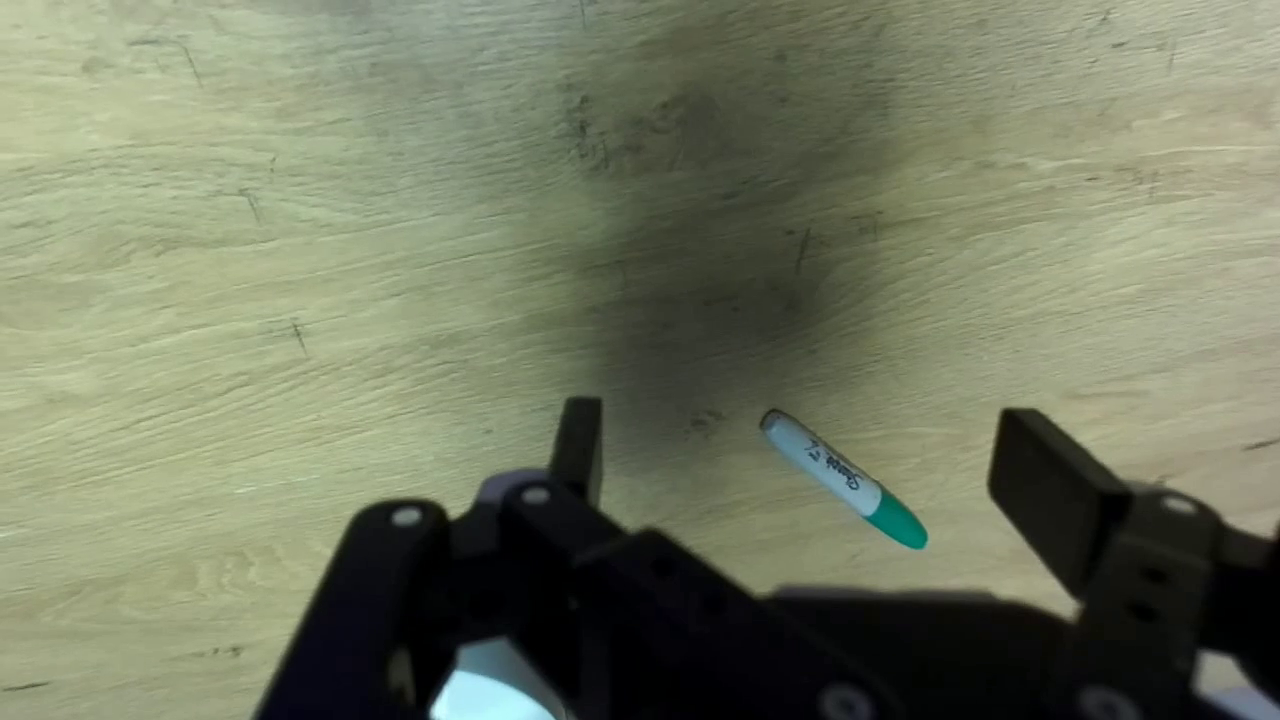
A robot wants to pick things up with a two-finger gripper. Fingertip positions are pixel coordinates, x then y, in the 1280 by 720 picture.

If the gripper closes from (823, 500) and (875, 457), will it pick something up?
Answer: Yes

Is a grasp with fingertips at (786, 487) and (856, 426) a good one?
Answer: Yes

